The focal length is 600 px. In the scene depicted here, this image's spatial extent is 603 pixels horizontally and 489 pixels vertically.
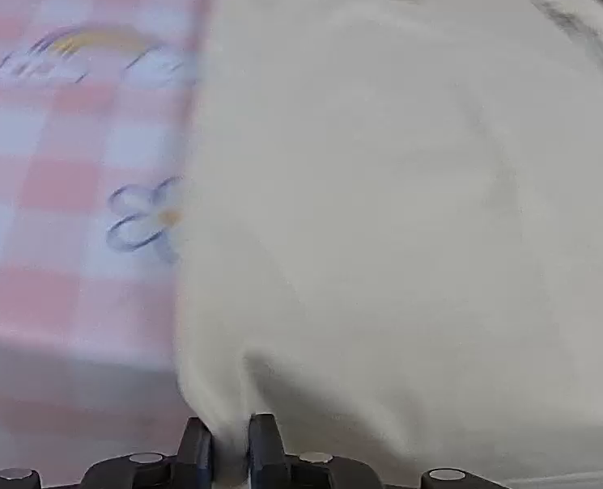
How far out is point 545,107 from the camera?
355mm

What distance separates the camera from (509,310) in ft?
0.713

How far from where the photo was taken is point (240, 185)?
214 millimetres

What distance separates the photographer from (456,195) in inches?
10.03

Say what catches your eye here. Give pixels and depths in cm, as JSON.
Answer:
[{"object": "cream shirt", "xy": [439, 181], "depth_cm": 25.7}]

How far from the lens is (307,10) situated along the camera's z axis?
0.342 metres

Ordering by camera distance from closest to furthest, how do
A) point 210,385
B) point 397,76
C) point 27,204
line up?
point 210,385, point 27,204, point 397,76

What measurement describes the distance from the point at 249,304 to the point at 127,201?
0.199ft

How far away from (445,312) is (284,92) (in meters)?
0.123

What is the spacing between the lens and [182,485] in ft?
0.312

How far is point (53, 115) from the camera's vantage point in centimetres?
21.9

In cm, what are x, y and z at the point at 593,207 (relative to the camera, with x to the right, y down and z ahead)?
(15.3, -2.1, 29.1)

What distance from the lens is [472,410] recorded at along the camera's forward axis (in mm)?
182

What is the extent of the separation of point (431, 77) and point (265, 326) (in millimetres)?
216

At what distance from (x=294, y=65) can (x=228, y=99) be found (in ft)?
0.184

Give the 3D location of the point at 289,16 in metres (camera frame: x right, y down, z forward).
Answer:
(-0.005, -0.130, 0.328)

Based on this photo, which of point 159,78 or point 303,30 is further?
point 303,30

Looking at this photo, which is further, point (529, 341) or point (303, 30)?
point (303, 30)
